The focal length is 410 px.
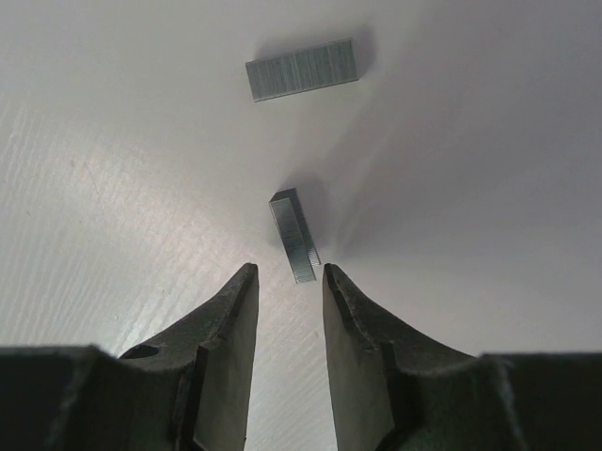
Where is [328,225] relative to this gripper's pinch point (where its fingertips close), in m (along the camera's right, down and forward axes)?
(0.015, -0.017, 0.005)

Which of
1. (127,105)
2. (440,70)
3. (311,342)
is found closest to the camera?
(440,70)

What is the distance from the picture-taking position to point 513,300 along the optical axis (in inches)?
6.04

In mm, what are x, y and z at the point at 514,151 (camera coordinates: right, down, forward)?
(70, -24, 133)

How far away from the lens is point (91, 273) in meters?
0.181

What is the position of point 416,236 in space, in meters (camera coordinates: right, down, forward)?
(0.042, 0.004, 0.150)

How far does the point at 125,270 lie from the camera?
0.582 ft

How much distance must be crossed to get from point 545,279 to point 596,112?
60 millimetres

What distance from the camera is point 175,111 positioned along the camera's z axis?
0.480ft

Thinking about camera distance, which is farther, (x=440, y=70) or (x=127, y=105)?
(x=127, y=105)

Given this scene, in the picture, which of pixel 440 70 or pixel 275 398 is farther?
pixel 275 398

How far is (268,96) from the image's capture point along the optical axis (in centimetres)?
13.1

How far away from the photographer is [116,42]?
0.461ft

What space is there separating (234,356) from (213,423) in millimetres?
20

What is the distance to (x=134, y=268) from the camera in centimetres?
17.6

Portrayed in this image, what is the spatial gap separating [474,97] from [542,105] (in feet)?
0.068

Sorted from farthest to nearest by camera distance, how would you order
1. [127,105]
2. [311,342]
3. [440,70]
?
[311,342] > [127,105] > [440,70]

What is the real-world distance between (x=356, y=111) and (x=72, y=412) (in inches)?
4.87

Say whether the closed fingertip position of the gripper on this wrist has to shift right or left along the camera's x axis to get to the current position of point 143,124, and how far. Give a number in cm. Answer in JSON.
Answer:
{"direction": "left", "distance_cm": 5.5}

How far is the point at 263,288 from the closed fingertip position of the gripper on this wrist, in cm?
2.5

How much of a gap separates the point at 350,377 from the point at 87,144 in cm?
13.7

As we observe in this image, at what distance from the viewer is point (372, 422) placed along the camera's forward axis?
6.2 cm

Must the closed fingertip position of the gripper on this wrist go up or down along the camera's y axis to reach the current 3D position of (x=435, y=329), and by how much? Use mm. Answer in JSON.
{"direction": "down", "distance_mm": 25}

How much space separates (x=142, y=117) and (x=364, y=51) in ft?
0.274

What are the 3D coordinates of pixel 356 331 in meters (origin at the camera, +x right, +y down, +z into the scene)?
(0.012, 0.022, 0.085)

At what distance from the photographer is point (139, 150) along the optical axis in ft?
0.508

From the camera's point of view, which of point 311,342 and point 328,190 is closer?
point 328,190
